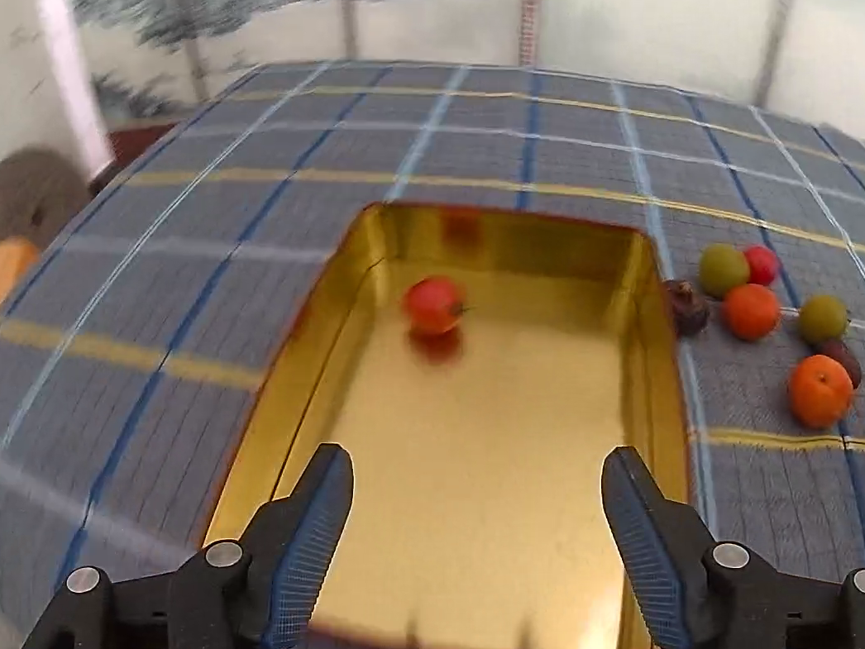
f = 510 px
Which side of the image, left or right, is nearer to the dark purple fruit at (x=690, y=311)?
[1] left [2] right
2
To start with the leftmost of the two items in the image, which should the arm pick up, the red fruit at (x=432, y=303) or the dark purple fruit at (x=690, y=311)?
[1] the dark purple fruit [2] the red fruit
2
